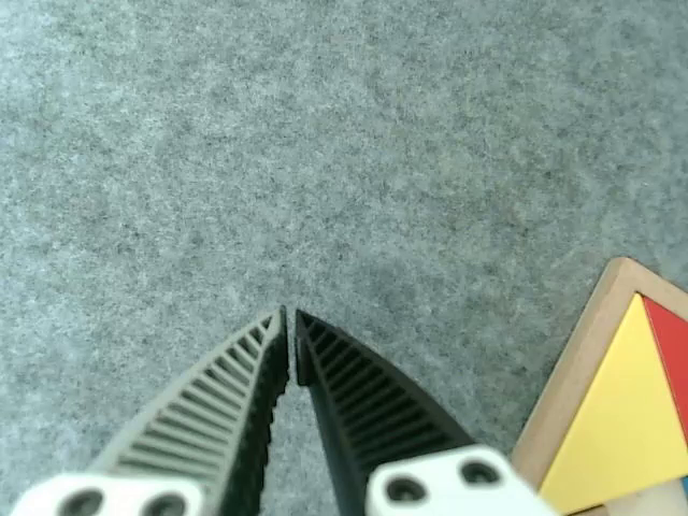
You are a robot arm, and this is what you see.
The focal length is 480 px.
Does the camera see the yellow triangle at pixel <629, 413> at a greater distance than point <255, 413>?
yes
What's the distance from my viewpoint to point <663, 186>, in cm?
20.3 cm
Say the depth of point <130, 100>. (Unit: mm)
188 mm
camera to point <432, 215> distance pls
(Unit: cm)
19.2 cm
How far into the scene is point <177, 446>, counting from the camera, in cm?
8.3 cm
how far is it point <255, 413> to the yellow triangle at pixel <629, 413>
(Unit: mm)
153 mm
